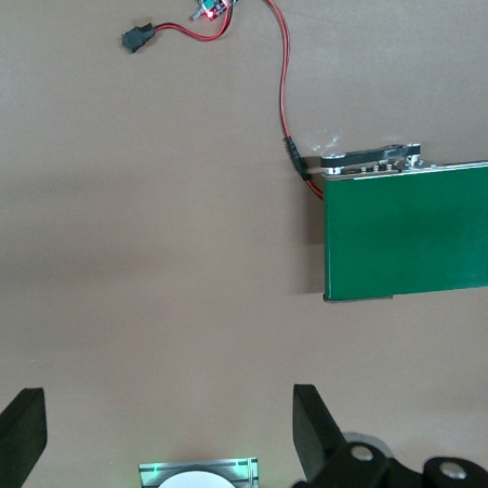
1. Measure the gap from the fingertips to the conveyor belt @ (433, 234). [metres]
0.435
